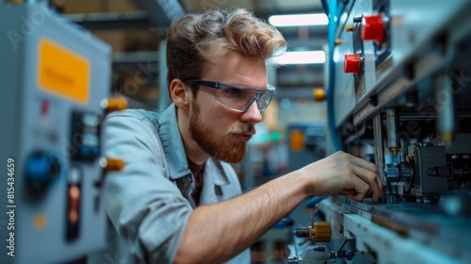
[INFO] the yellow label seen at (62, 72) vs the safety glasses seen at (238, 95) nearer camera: The yellow label
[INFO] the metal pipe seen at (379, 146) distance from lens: 0.892 m
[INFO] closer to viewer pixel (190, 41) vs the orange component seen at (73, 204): The orange component seen at (73, 204)
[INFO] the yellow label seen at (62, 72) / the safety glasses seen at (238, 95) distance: 0.337 m
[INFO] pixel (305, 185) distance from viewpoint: 0.853 m
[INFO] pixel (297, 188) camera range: 0.850 m
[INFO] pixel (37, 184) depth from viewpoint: 0.721 m
